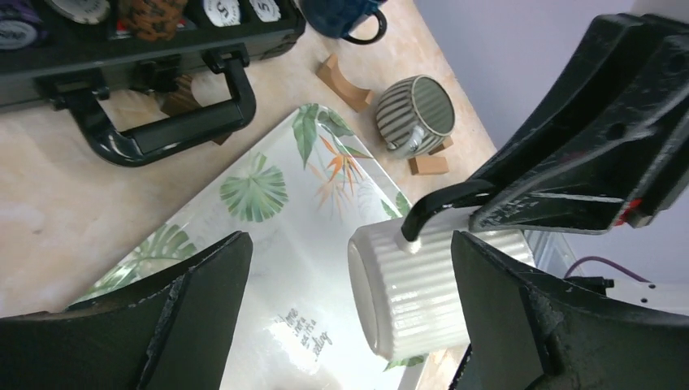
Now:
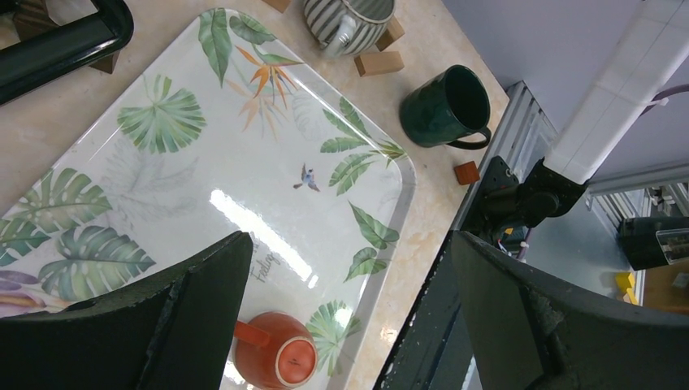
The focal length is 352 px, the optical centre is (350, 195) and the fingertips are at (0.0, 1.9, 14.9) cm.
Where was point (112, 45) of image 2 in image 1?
[239, 126]
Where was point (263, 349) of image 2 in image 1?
out of view
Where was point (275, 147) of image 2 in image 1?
[339, 230]
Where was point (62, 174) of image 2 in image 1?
[170, 229]
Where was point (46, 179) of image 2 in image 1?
[159, 232]
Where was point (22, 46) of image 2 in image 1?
[173, 120]
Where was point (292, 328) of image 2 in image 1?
out of view
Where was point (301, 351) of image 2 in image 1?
out of view
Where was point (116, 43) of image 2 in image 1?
[242, 125]
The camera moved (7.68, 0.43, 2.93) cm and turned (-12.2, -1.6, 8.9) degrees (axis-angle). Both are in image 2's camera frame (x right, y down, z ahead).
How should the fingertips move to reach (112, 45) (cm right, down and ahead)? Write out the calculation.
Match in image 1: (239, 126)
Lens distortion: small
With the camera's turn undone = (239, 126) rotated by (12.2, 1.6, -8.9) degrees = (227, 64)
Parallax in x = 227 - 112 = 115 px
Pixels from centre = 227 - 350 = -123 px
Depth = (focal length * move right - pixels from centre * move ahead) / parallax = (352 * 7.68 - (-123) * 2.93) / 115 = (2703.36 - (-360.39)) / 115 = 3063.75 / 115 = 26.6 cm
Right of the camera: about -18.2 cm
Down from the camera: about -11.5 cm
Offset = (right, down, depth) - fingertips = (-18.2, -11.5, 26.6) - (0.0, 1.9, 14.9) = (-18.2, -13.4, 11.7) cm
Between the fingers? no
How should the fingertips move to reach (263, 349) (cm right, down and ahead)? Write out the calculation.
Match in image 1: out of view, so can't triangulate
Depth: about 27.6 cm
Right of the camera = (x - centre x) * depth / focal length = (263 - 350) * 27.6 / 352 = -6.8 cm
Down from the camera = (y - centre y) * depth / focal length = (349 - 195) * 27.6 / 352 = 12.1 cm
Offset = (right, down, depth) - fingertips = (-6.8, 12.1, 27.6) - (0.0, 1.9, 14.9) = (-6.8, 10.2, 12.7) cm
Between the fingers? no
